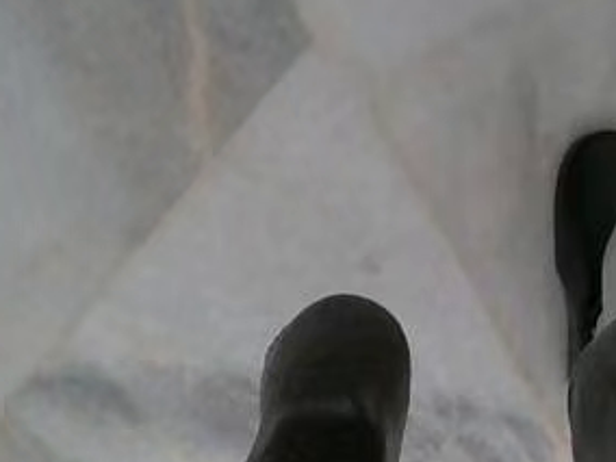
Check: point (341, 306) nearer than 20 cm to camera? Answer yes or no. yes
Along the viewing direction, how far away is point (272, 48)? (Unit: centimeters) 62.0 cm
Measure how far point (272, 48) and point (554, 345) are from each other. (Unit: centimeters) 28.5 cm
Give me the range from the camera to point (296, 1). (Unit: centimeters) 61.3 cm
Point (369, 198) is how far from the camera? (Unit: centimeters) 62.0 cm
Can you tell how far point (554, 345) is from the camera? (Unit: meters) 0.608 m
